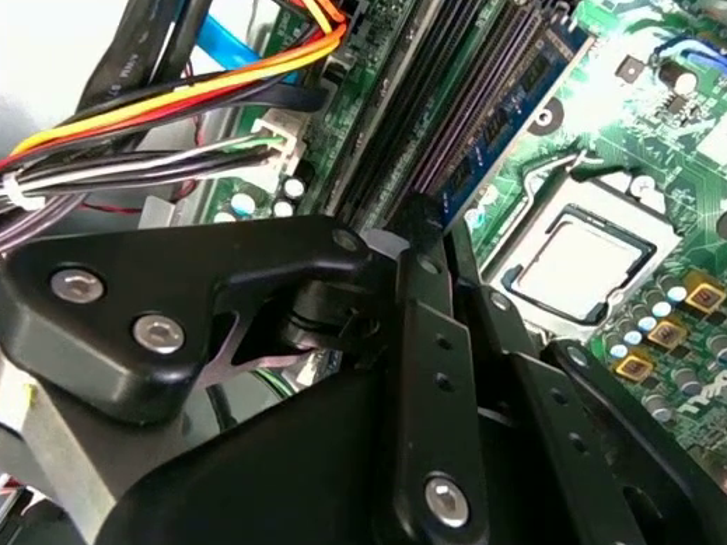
the depth at the spot at (x=14, y=411) in inches? Answer: It's 3.1 in away.
Where along the depth axis is the spot at (x=556, y=454), counting from the camera in inches? Answer: Approximately 3.1 in.
Compare the spot at (x=454, y=285) with the spot at (x=0, y=51): which one is closer to the camera? Answer: It looks like the spot at (x=454, y=285) is nearer.
Need to know the nearer one: the spot at (x=244, y=272) or the spot at (x=556, y=65). Answer: The spot at (x=244, y=272) is closer.
